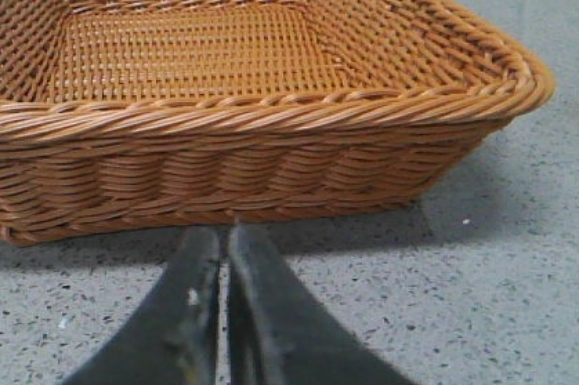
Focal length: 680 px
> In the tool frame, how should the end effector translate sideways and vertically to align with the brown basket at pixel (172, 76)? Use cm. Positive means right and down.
[-2.4, 4.4]
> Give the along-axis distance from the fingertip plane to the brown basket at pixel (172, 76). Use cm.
27.5
